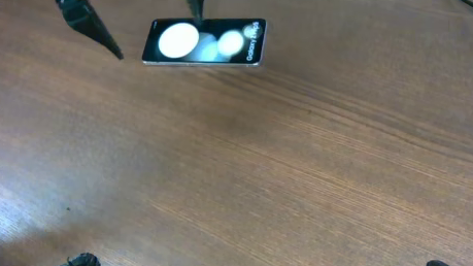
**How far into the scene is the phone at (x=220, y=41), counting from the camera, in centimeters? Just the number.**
44.4

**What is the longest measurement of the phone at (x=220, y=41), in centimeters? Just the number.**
16.5

